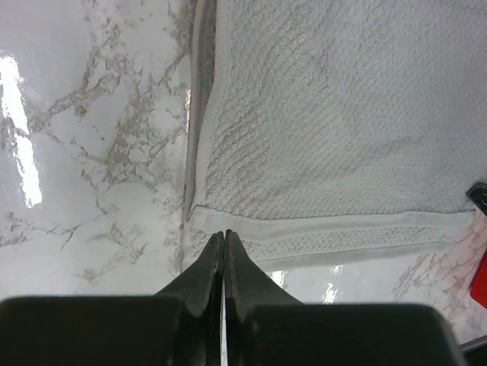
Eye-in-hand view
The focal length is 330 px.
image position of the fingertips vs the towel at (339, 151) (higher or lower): Lower.
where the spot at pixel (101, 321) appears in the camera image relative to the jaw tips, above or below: Below.
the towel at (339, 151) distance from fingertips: 10.3cm.
